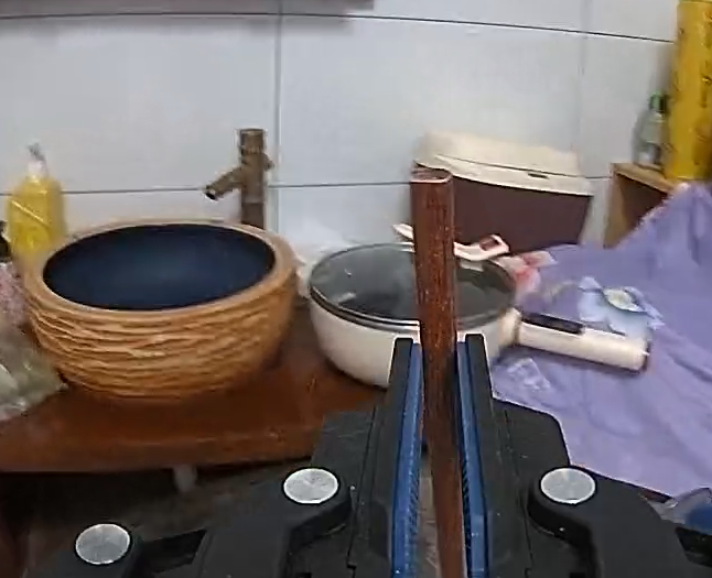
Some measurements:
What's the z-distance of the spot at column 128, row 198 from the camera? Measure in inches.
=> 43.8
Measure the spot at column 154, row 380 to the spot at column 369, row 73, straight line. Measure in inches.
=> 25.7
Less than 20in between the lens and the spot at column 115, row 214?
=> No
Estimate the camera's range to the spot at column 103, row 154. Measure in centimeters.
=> 107.5
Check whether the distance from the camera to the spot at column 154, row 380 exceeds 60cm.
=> Yes
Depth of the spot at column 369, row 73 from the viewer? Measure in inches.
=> 44.6
